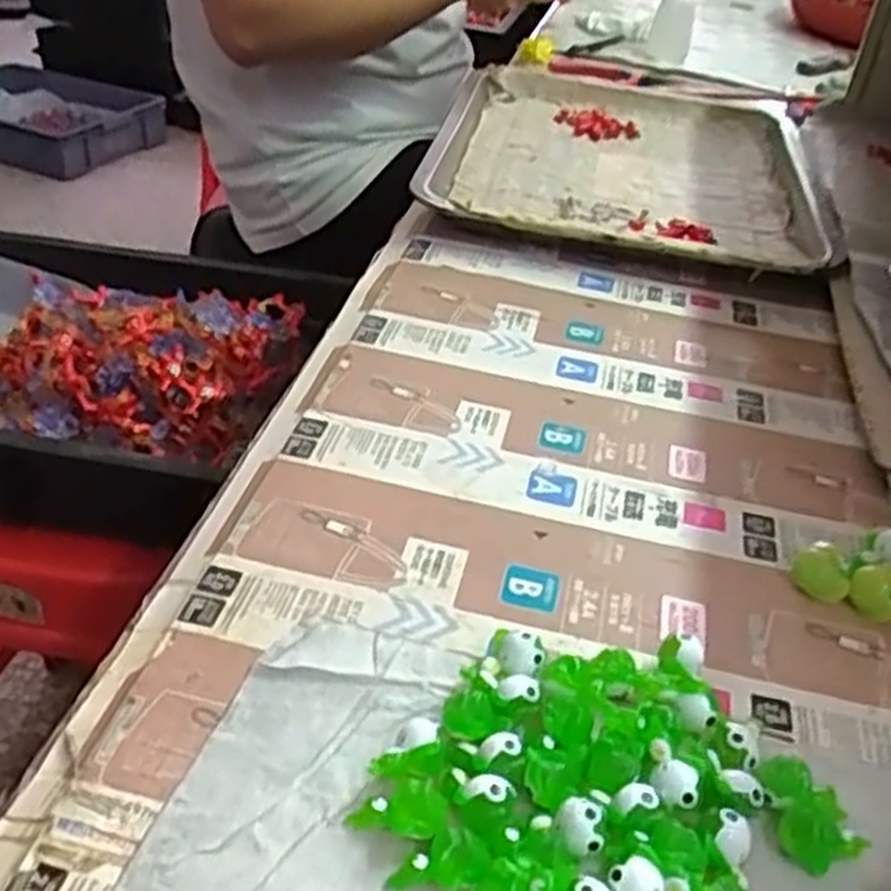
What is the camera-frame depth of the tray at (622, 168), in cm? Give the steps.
Edge pixels: (410, 182), (834, 253)
Actual span across the line of sight ≈ 30.4 cm
Span in pixels = √((834 - 410)² + (253 - 182)²) = 430 px
Focal length ≈ 940 px
Depth = focal length × actual span / span in pixels = 940 × 30.4 / 430 = 66.5 cm
